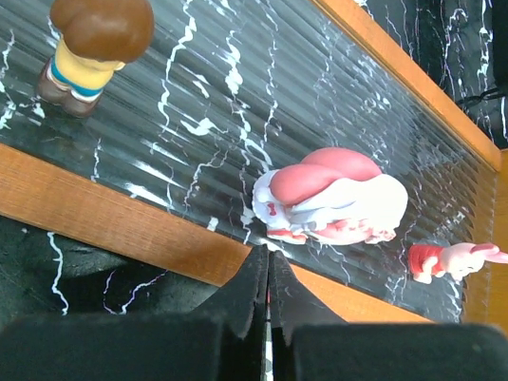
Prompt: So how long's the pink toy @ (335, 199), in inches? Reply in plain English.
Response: Roughly 2.5 in at its longest.

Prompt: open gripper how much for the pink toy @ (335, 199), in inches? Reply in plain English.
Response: Looks like 1.4 in.

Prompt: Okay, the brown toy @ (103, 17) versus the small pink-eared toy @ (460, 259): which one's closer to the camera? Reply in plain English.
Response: The brown toy is closest.

